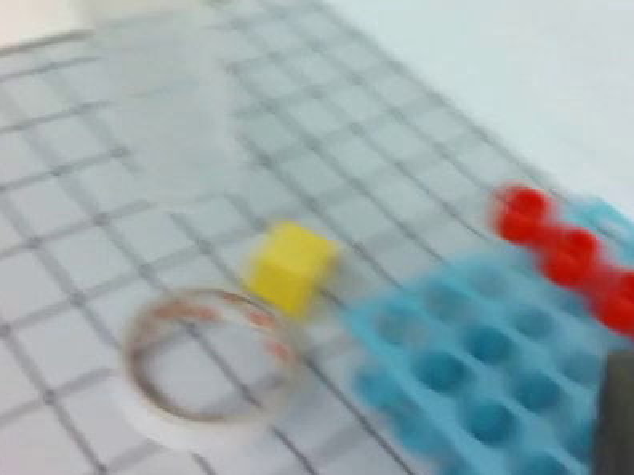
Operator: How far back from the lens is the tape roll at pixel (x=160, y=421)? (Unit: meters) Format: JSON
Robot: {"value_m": 0.451}
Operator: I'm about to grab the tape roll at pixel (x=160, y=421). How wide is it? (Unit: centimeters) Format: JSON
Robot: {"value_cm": 8.9}
